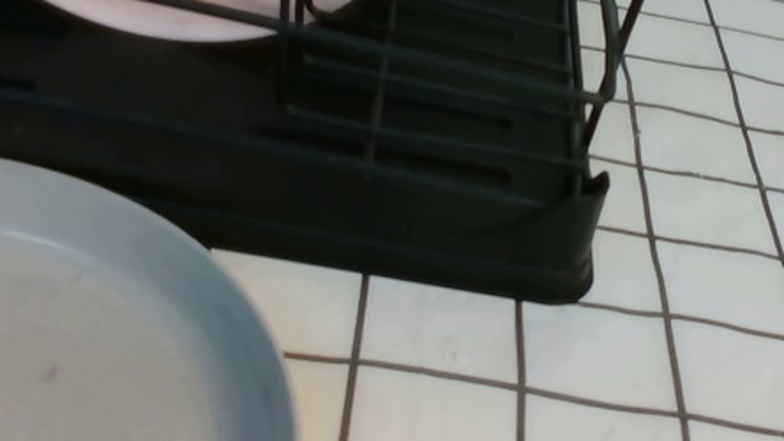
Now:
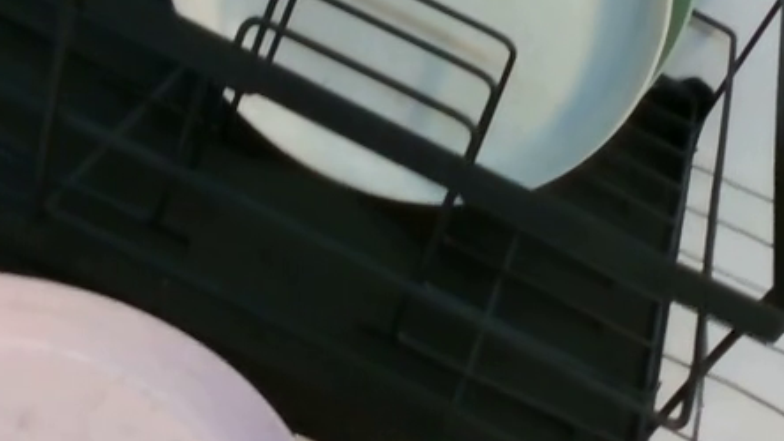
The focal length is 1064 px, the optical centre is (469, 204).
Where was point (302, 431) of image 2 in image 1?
[217, 244]
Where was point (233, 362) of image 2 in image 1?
[117, 189]
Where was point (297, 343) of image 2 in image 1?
[180, 149]
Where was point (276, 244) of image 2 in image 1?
[132, 64]
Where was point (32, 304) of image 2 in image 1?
out of view
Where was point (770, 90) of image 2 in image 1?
out of view
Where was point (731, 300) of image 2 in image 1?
out of view
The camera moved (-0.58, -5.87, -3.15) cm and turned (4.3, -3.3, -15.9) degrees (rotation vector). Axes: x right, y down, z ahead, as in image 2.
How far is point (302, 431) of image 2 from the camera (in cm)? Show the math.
Same point in image 1: (217, 244)
Lens distortion: small
Without the rotation = (217, 244) rotated by (-4.3, 3.3, 15.9) degrees = (267, 261)
Disparity in y = 261 - 431 = -170 px
Pixels from centre = 261 - 204 = 57 px
Depth = (focal length * move down - pixels from centre * move ahead) / disparity = (1064 * (-5.87) - 57 * (-3.15)) / (-170) = (-6245.68 - (-179.55)) / (-170) = -6066.13 / (-170) = 35.7 cm
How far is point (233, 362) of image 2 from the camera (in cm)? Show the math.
Same point in image 1: (117, 189)
Lens distortion: small
Without the rotation = (117, 189) rotated by (-4.3, 3.3, 15.9) degrees = (190, 182)
Disparity in y = 182 - 362 = -180 px
Pixels from centre = 182 - 204 = -22 px
Depth = (focal length * move down - pixels from centre * move ahead) / disparity = (1064 * (-5.87) - (-22) * (-3.15)) / (-180) = (-6245.68 - 69.3) / (-180) = -6314.98 / (-180) = 35.1 cm
